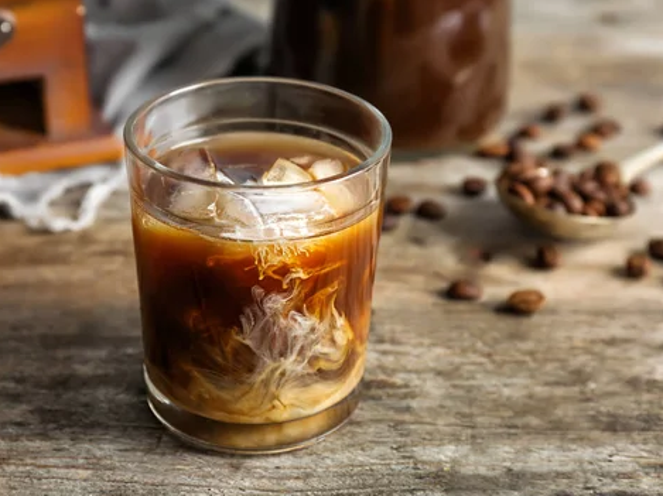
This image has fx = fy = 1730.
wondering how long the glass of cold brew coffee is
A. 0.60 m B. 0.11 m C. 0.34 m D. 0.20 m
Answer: B. 0.11 m
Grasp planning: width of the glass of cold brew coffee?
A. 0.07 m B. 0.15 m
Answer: A. 0.07 m
